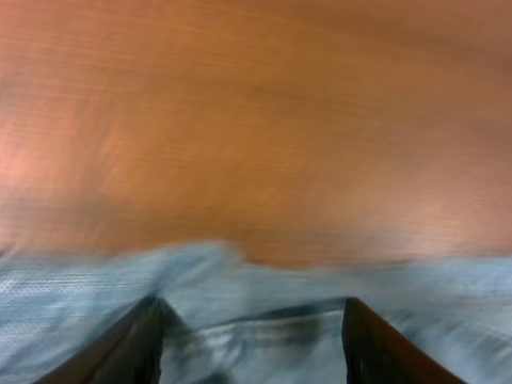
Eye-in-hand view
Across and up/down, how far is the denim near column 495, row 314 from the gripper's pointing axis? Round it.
Right 12 centimeters; down 6 centimeters.
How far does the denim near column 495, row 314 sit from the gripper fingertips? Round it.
Approximately 14 centimeters.
